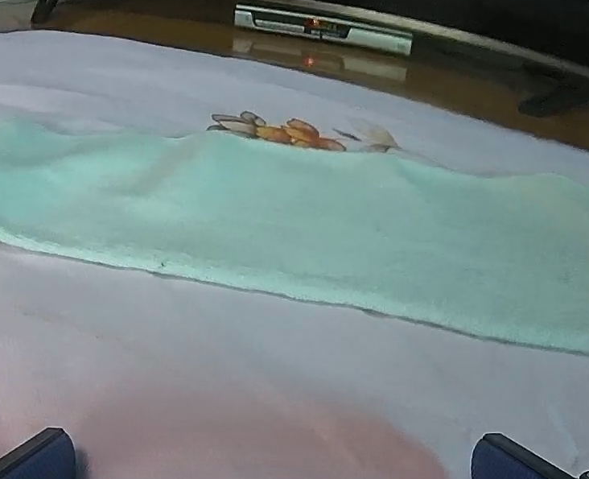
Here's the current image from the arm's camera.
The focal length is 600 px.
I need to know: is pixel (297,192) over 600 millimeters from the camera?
no
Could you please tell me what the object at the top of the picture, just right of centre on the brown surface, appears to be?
A slim silver electronic box
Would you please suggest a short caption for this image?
Mint-green cloth on a pale sheet
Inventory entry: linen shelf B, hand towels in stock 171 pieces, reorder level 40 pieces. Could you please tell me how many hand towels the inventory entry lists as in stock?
171 pieces
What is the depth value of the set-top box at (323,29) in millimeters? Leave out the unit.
860
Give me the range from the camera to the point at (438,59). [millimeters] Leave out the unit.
872
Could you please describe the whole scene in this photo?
A mint-green cloth lies across a pale, whitish sheet, with an orange and brown floral-looking pattern showing just beyond it. Behind that is a shiny brown surface holding a slim silver electronic box with a small red light. Two dark blue gripper tips are visible in the bottom corners.
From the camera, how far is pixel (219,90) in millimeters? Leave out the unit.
360
